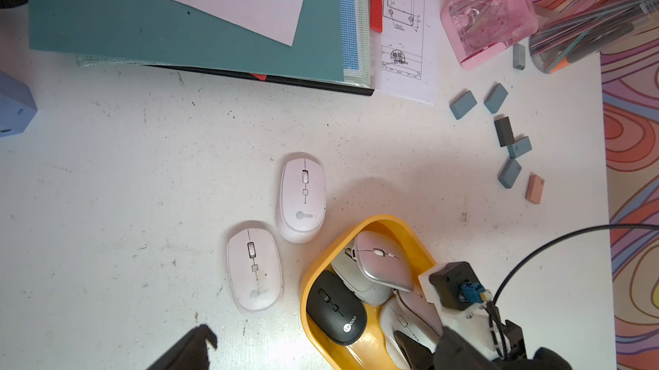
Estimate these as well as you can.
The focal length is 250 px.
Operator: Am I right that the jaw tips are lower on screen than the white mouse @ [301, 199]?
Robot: yes
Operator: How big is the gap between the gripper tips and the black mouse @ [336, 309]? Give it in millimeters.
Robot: 221
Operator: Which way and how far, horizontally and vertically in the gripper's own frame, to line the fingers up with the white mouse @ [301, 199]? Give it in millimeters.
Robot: 23 left and 44 down
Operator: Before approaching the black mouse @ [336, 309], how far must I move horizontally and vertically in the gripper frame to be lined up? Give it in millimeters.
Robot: 19 right and 158 down
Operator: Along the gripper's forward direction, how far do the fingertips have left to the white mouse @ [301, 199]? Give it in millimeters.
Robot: 207
